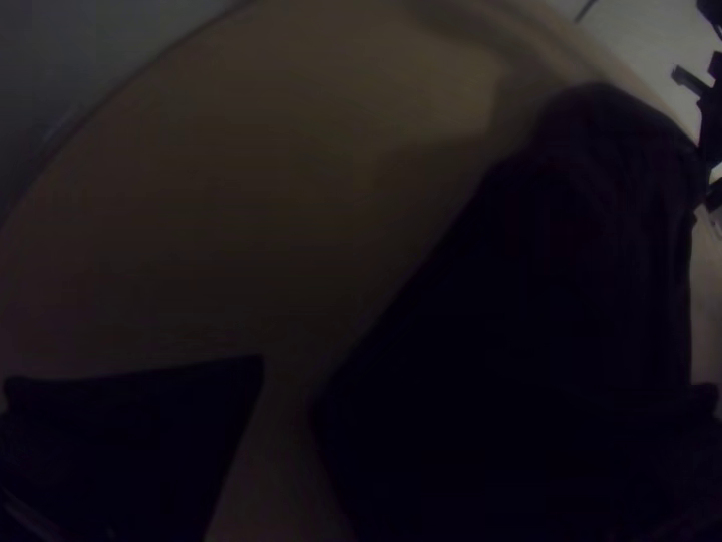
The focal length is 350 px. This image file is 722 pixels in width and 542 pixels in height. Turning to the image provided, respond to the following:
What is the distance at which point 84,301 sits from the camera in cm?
13.8

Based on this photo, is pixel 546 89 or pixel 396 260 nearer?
pixel 396 260

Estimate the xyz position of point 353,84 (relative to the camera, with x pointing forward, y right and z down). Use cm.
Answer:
(22.3, -0.5, -13.4)

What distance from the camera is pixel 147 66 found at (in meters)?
0.20

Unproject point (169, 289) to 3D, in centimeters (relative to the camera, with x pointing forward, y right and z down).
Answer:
(15.2, -9.4, 0.9)

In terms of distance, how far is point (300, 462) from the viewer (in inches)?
5.44

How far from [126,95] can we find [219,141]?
97 millimetres

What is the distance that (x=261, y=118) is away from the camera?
0.20 meters

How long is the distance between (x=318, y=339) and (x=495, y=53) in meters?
0.33

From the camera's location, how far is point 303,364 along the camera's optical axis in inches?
6.08

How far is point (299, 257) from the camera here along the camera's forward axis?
171 millimetres

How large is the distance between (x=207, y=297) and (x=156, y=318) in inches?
1.11

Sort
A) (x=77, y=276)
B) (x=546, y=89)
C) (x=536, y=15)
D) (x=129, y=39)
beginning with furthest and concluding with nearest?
1. (x=536, y=15)
2. (x=546, y=89)
3. (x=129, y=39)
4. (x=77, y=276)

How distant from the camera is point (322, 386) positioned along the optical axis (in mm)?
152

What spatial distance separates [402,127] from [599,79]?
0.39 m

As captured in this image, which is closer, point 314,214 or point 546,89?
point 314,214

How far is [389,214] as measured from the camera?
19.1 cm

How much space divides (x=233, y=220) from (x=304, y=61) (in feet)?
0.47

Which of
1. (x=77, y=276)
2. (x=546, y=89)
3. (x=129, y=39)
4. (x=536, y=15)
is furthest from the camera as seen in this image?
(x=536, y=15)

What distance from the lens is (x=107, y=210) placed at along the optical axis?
15.6 cm

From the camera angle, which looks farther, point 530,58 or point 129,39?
point 530,58

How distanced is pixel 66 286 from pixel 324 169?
163mm

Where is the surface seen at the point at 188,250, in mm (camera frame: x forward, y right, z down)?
(160, -88, -11)
